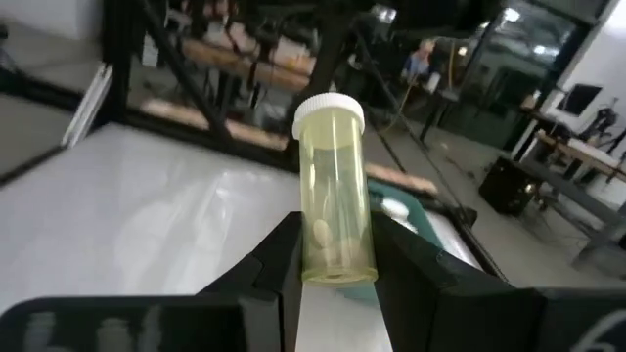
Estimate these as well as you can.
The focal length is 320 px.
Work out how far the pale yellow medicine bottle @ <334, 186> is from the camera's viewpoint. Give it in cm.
9.5 centimeters.
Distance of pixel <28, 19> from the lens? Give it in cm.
325.0 centimeters.
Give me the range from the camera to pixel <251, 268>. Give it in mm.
67 millimeters.
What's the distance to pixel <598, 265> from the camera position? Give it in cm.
261.3 centimeters.
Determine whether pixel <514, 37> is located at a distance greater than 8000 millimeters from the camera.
No.
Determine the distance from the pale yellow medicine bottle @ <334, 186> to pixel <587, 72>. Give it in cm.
553.0 centimeters.
